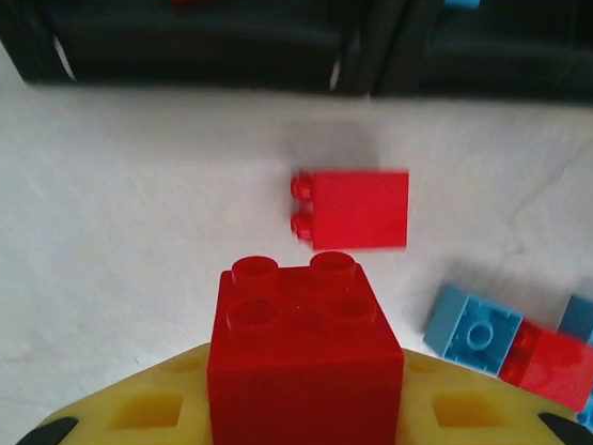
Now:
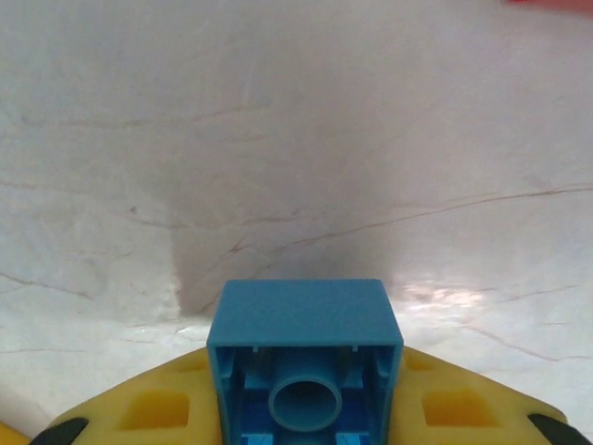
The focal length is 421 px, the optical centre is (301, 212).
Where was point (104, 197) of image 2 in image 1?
[121, 356]
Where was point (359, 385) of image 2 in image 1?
on the gripper
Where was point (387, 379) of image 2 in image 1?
on the gripper
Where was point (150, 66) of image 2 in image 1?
[140, 291]
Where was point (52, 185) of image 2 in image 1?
[94, 354]
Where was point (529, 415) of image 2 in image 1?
on the gripper
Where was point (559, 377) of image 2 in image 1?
hidden
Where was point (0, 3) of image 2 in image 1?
[70, 276]
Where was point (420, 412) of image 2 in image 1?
on the gripper
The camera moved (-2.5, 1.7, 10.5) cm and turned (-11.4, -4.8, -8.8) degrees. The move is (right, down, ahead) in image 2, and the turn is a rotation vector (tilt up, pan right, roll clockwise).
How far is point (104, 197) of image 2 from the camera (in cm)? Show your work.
Match in image 1: (121, 356)
Lens distortion: small
Corrected for the turn = (121, 356) rotated by (11.4, 4.8, 8.8) degrees = (155, 240)
Disparity in x = 155 - 104 = 51 px
Pixels from centre = 155 - 301 = -146 px
Depth = (focal length · move right - pixels from centre · move ahead) / disparity = (421 · (-2.5) - (-146) · 10.5) / 51 = (-1052.5 - (-1533)) / 51 = 480.5 / 51 = 9.4 cm
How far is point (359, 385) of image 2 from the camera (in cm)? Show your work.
Match in image 1: it moves with the camera, so can't triangulate
Estimated depth ≈ 7.1 cm
